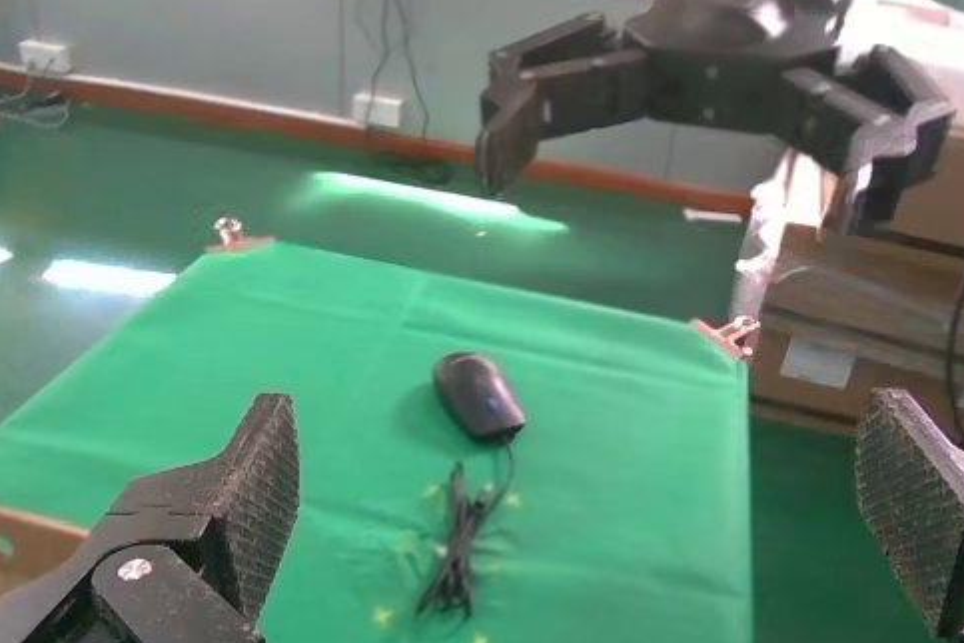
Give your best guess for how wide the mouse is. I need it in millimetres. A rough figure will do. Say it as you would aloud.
Fifty-four millimetres
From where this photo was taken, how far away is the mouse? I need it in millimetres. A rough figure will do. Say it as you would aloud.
Seven hundred forty millimetres
